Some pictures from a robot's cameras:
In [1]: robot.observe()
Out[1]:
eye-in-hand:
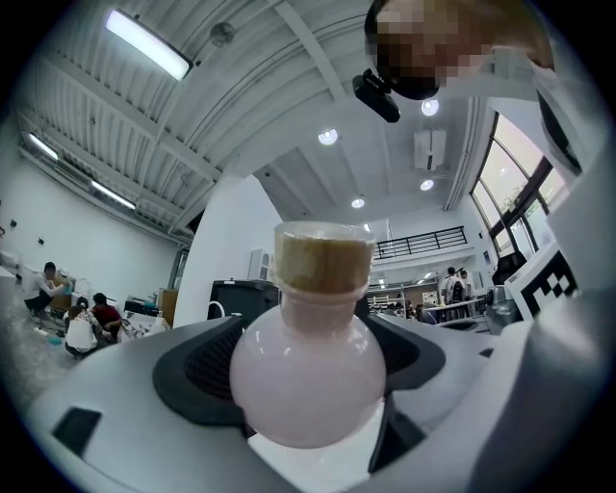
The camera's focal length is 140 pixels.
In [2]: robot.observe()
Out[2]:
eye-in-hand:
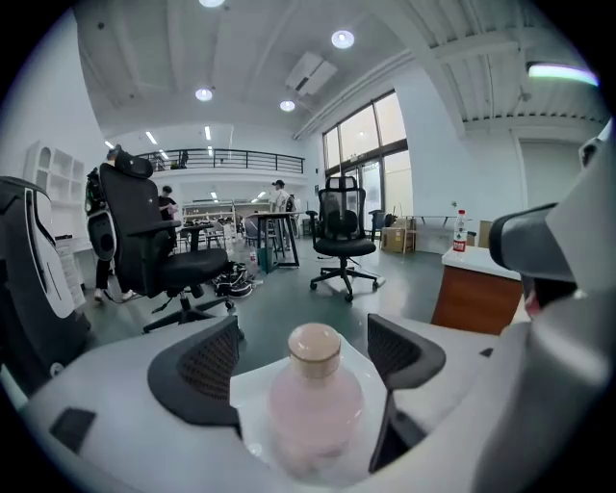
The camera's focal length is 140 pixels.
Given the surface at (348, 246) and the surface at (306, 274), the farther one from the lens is the surface at (306, 274).
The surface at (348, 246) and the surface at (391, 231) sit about 2.30 metres from each other.
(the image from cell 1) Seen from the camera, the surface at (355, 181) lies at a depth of 5.91 metres.
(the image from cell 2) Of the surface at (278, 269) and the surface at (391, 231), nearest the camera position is the surface at (278, 269).
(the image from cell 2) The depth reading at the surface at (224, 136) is 4.72 metres.
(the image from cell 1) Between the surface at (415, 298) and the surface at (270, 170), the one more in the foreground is the surface at (270, 170).
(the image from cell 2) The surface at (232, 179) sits 4.88 metres from the camera.
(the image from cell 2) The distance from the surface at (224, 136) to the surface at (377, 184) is 6.27 metres.
